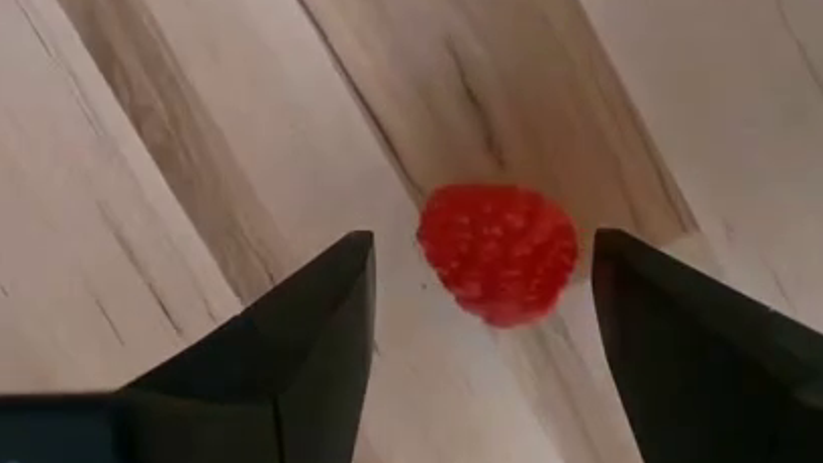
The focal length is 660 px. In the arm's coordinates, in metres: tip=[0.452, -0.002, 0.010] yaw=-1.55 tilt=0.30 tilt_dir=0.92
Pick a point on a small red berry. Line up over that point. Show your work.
Small red berry: pixel (502, 251)
Going straight down, the gripper lands at: (495, 255)
Offset right in the image: about 0.002 m
Offset up in the image: about 0.002 m
Image right, in the arm's axes = (cos(yaw), sin(yaw)) = (cos(-1.55), sin(-1.55)) = (0.021, -1.000)
Image up, in the arm's axes = (-sin(yaw), cos(yaw)) = (1.000, 0.021)
Move = offset right * image right + offset up * image up = 0.002 * (0.021, -1.000) + 0.002 * (1.000, 0.021) = (0.002, -0.002) m
Goal = tip + move = (0.452, -0.002) + (0.002, -0.002) = (0.454, -0.004) m
Distance to move = sqrt(0.002^2 + (-0.002)^2) = 0.003 m
Lined up before the move (within 0.02 m)? 0.003 < 0.02, so yes
